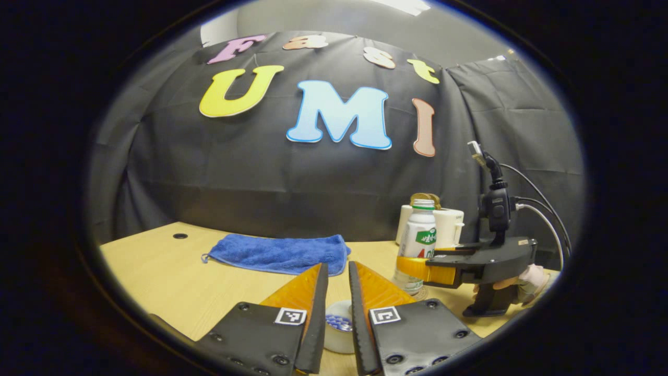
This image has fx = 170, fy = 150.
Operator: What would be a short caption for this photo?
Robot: Grippers at a tabletop workspace
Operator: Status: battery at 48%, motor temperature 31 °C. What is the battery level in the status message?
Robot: 48%
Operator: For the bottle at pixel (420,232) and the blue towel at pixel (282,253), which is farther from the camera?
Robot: blue towel
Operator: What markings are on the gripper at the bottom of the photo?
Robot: Each side of it has a small square black-and-white marker.
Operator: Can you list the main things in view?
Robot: There are gripper fingers, a bottle, a blue towel, a second gripper device, a wooden table and colourful letters on a dark cloth.
